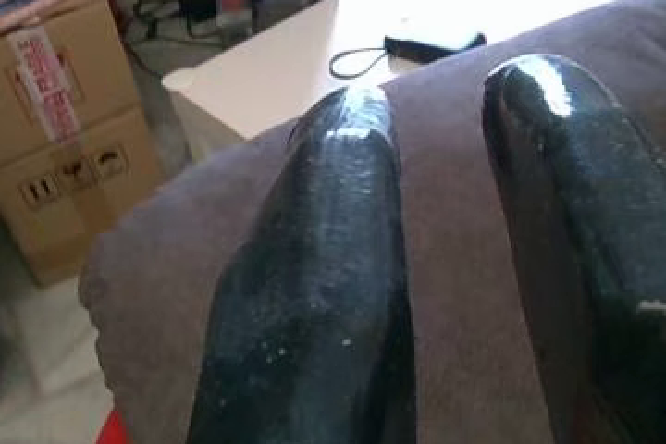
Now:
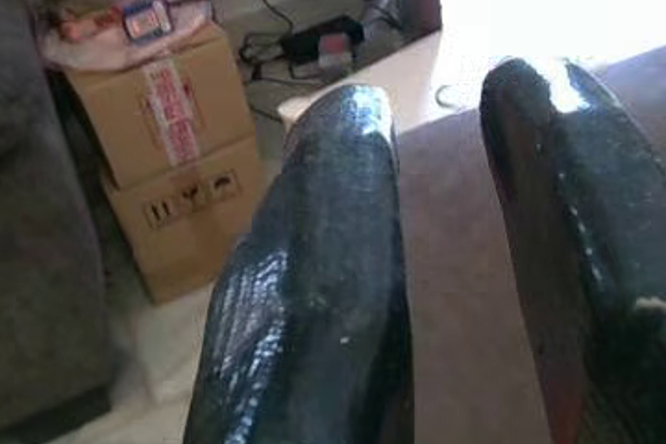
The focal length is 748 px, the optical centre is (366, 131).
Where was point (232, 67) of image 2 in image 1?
[112, 32]
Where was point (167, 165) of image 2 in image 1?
[44, 141]
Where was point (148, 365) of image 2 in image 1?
[34, 354]
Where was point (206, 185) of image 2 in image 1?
[90, 161]
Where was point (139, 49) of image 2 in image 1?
[3, 16]
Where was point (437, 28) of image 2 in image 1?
out of view
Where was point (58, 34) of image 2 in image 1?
out of view
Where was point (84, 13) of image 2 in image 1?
out of view
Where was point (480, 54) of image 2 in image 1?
[377, 19]
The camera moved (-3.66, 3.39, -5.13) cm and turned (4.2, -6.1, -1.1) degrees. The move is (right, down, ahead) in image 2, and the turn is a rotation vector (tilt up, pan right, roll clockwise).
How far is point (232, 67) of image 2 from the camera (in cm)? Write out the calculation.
In image 1: (112, 32)
Lens distortion: small
Corrected for the turn = (112, 32) rotated by (-4.2, 6.1, 1.1) degrees = (201, 86)
Disparity in x = 201 - 232 = -31 px
Pixels from centre = 201 - 366 = -165 px
Depth = (focal length * move right - pixels from centre * move ahead) / disparity = (748 * (-3.66) - (-165) * (-5.13)) / (-31) = (-2737.68 - 846.45) / (-31) = -3584.13 / (-31) = 115.6 cm
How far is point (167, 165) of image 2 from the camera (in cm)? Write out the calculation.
In image 1: (44, 141)
Lens distortion: small
Corrected for the turn = (44, 141) rotated by (-4.2, 6.1, 1.1) degrees = (133, 189)
Disparity in x = 133 - 167 = -34 px
Pixels from centre = 133 - 366 = -233 px
Depth = (focal length * move right - pixels from centre * move ahead) / disparity = (748 * (-3.66) - (-233) * (-5.13)) / (-34) = (-2737.68 - 1195.29) / (-34) = -3932.97 / (-34) = 115.7 cm
